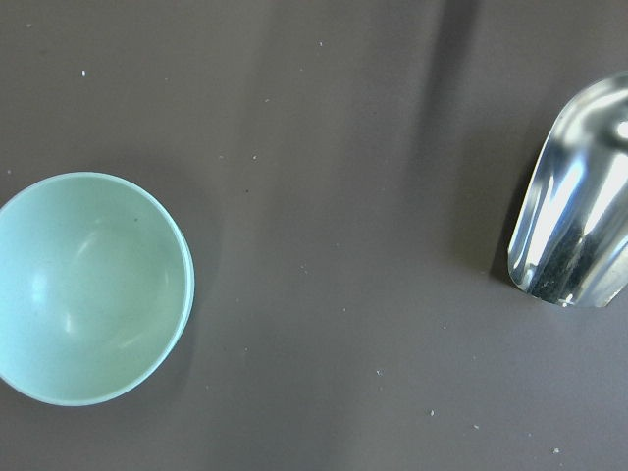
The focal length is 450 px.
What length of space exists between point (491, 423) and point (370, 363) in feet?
0.28

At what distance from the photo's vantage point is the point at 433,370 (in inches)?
11.73

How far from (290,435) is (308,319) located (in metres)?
0.08

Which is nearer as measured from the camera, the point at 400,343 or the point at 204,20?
the point at 400,343

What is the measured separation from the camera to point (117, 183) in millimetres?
269

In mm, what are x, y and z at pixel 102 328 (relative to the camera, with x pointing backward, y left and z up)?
(-310, 145, -64)

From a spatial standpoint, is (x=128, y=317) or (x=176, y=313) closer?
(x=176, y=313)

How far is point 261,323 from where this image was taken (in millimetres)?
309

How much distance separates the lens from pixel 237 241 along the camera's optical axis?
1.037 feet

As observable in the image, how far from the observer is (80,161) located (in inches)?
12.99

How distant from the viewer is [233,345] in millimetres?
309

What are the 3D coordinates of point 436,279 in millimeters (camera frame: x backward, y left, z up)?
(-304, -81, -30)

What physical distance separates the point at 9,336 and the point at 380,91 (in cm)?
28.8

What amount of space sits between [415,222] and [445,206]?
0.02 meters

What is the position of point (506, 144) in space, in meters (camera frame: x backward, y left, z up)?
(-0.310, -0.131, 0.061)

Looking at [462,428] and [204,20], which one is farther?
[204,20]

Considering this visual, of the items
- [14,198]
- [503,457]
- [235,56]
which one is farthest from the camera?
[235,56]

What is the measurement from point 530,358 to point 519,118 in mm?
161

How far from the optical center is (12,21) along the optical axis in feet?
1.13

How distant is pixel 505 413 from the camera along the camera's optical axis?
29.2cm

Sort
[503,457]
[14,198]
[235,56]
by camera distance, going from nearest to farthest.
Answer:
[14,198]
[503,457]
[235,56]

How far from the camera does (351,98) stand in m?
0.32
